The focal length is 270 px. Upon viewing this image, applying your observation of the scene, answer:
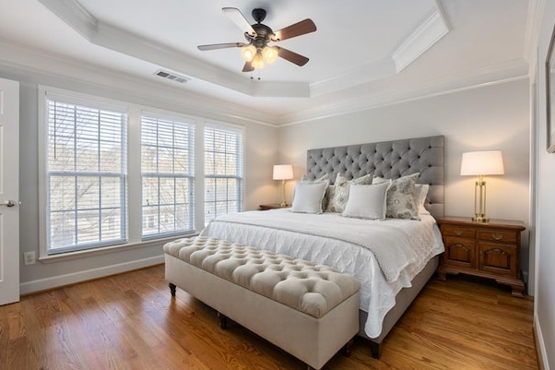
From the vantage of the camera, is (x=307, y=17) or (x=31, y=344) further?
(x=307, y=17)

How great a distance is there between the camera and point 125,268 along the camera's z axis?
344 centimetres

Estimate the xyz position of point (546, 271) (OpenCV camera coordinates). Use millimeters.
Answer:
(1601, 516, 1647)

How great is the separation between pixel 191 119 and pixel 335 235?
3.02m

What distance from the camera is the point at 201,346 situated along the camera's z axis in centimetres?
192

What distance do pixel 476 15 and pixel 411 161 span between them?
178cm

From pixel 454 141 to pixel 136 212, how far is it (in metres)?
4.22

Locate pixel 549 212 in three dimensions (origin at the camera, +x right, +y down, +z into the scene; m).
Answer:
(1.50, 0.15, 1.53)

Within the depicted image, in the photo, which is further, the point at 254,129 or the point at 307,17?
the point at 254,129

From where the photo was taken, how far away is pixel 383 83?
11.9 ft

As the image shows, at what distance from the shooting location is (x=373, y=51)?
10.2ft

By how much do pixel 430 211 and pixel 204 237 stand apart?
286 cm

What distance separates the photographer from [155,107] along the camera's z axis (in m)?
3.70

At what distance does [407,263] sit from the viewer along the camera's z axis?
2153mm

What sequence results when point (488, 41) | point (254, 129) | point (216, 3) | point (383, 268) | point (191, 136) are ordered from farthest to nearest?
point (254, 129), point (191, 136), point (488, 41), point (216, 3), point (383, 268)

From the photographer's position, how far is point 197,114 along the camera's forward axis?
4.19 m

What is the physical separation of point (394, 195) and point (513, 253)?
1241mm

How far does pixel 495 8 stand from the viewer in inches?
86.8

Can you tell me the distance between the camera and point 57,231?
2.94 metres

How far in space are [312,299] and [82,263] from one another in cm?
294

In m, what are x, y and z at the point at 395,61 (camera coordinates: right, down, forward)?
(1.41, -1.48, 3.23)

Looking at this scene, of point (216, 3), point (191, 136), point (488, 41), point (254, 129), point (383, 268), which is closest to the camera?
point (383, 268)

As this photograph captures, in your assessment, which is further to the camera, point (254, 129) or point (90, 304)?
point (254, 129)
